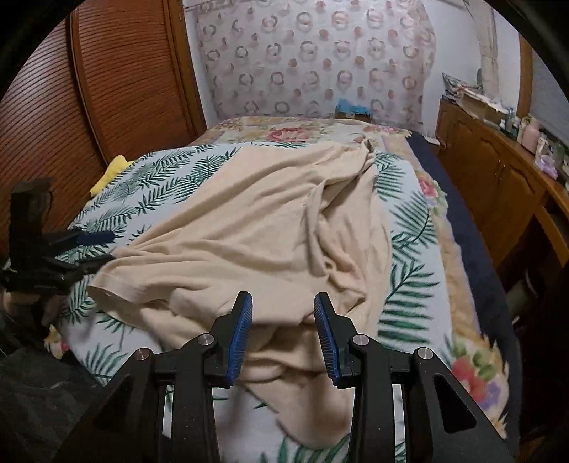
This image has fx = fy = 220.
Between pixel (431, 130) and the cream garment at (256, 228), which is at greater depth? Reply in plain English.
Of the pair pixel (431, 130) and the cream garment at (256, 228), the one farther out is pixel (431, 130).
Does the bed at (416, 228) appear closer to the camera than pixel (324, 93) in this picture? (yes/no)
Yes
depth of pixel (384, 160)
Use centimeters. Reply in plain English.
Measured from the camera, pixel (384, 160) is 36.9cm away.
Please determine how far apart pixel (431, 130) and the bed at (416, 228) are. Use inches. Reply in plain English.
The vector from pixel (431, 130) to the bed at (416, 228) has a length of 86.1in.
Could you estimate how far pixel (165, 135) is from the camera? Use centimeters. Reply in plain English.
Pixel (165, 135) appears at a camera distance of 108.2cm.
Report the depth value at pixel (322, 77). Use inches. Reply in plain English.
Looking through the camera, pixel (322, 77) is about 62.8in away.
